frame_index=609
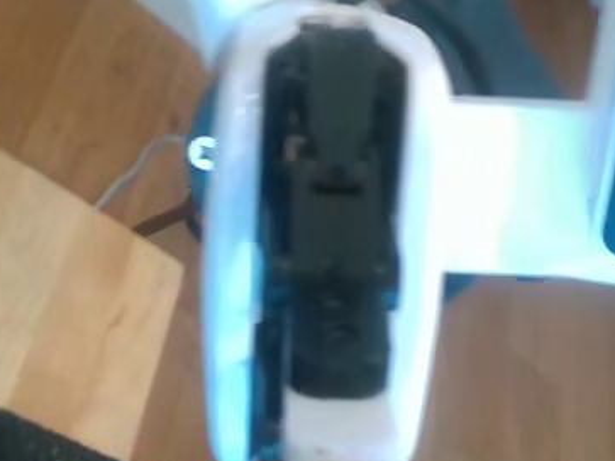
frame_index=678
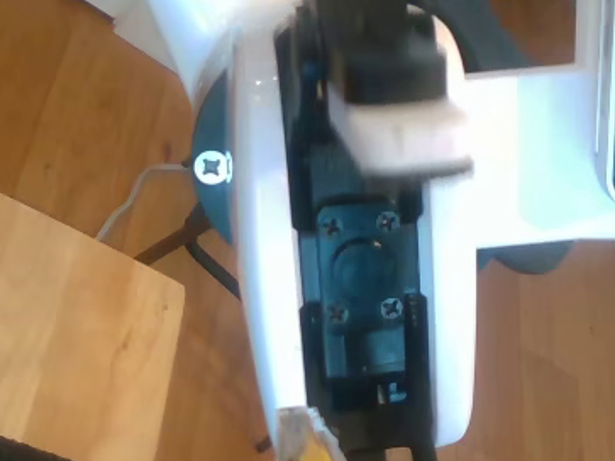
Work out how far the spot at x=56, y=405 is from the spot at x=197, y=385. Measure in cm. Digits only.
105
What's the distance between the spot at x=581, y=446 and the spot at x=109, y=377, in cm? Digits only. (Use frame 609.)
204
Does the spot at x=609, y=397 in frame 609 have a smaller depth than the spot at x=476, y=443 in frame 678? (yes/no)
no
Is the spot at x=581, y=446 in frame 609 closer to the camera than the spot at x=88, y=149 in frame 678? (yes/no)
no
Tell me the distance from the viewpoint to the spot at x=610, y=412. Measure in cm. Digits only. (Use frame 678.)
256
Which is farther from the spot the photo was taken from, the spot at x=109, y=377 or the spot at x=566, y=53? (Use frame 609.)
spot at x=566, y=53
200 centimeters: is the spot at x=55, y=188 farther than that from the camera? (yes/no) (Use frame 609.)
no
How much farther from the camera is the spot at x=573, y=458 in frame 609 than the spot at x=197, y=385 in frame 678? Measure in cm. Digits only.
76
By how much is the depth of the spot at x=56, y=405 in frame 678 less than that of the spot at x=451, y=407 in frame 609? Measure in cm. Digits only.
157
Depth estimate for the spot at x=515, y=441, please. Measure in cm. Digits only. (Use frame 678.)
226
